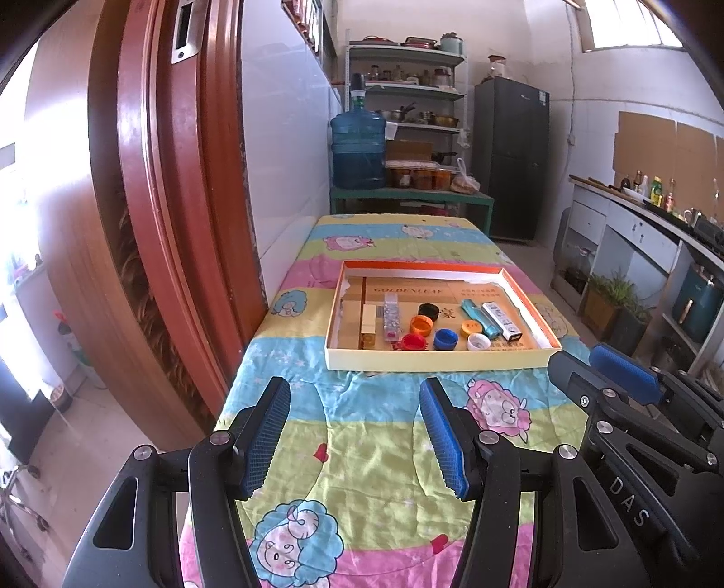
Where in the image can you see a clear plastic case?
(392, 315)

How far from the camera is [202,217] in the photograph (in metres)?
0.27

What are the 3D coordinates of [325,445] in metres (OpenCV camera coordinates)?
(-0.029, 0.125, 0.236)

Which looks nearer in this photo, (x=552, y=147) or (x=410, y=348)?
(x=410, y=348)

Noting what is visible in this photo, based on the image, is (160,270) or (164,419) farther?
(164,419)

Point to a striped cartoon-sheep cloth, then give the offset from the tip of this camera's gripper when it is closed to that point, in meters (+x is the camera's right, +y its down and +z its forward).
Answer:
(385, 452), offset (0.026, 0.095, 0.099)

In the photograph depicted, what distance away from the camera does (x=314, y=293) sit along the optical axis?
456 mm

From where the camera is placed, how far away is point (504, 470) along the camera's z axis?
0.06 meters

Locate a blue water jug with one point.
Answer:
[358, 152]

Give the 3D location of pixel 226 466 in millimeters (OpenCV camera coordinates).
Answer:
(-38, 46, 66)

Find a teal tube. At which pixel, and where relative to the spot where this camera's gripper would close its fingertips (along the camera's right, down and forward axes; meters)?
(480, 319), offset (0.176, -0.021, 0.240)

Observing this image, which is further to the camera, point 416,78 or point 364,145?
point 416,78

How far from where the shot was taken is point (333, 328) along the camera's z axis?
0.35m

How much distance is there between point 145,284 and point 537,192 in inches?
107.40

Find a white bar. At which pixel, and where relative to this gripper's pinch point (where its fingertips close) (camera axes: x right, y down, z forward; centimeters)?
(502, 321), offset (21.2, -1.8, 23.5)

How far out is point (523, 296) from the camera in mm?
395

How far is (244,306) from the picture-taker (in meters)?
0.36

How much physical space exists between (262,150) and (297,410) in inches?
14.63

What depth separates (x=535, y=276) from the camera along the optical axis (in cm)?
169.0

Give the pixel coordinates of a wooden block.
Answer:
[369, 317]

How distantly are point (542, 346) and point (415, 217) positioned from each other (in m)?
0.64

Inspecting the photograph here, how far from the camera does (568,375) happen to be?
10.7 cm

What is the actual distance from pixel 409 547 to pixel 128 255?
0.49 metres
